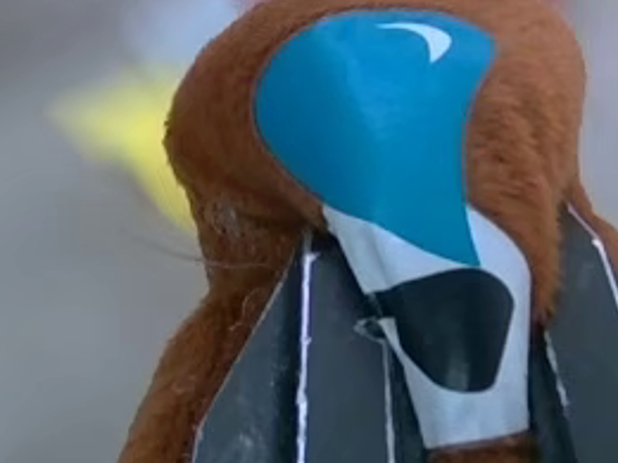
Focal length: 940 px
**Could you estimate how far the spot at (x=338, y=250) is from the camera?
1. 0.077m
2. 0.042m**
1

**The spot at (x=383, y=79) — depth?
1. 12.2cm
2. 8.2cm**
2

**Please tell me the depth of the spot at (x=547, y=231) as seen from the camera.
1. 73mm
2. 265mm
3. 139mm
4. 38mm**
1

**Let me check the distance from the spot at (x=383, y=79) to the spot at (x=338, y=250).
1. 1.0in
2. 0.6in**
2

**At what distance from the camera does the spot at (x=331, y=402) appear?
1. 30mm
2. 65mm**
2

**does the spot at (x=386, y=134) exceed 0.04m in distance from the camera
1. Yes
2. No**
1

